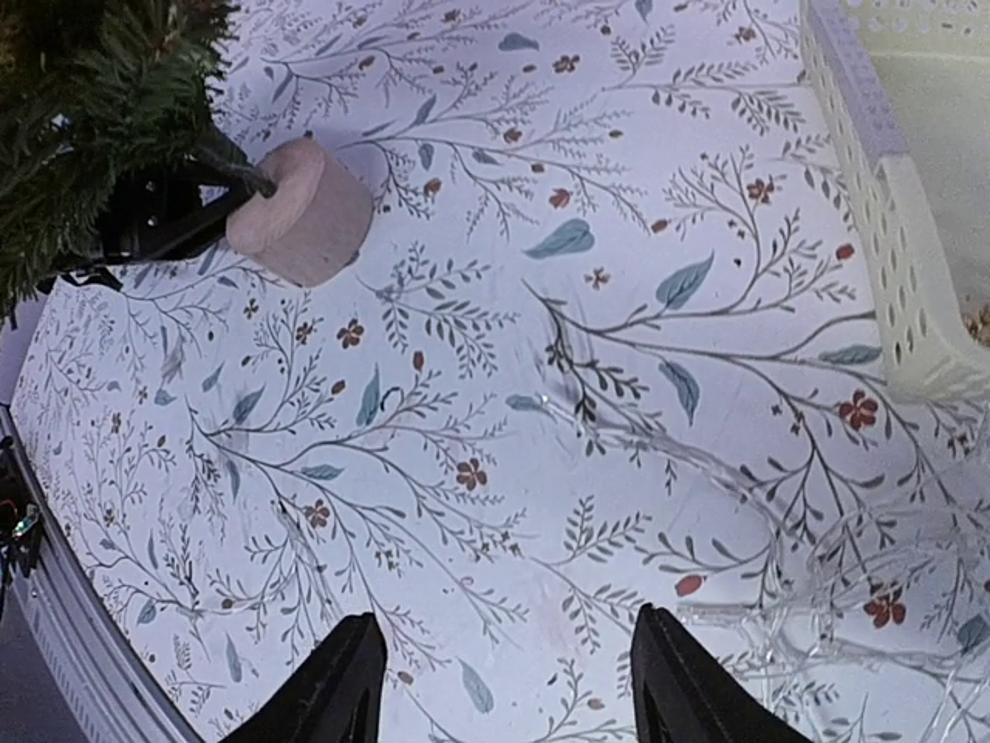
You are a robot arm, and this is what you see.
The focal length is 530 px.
The gripper's remaining advance to be level with the basket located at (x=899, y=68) is 181 mm.
The basket is positioned to the gripper's right.
Looking through the wrist camera, the vertical separation between the gripper's forward line and the basket is 151 mm up.
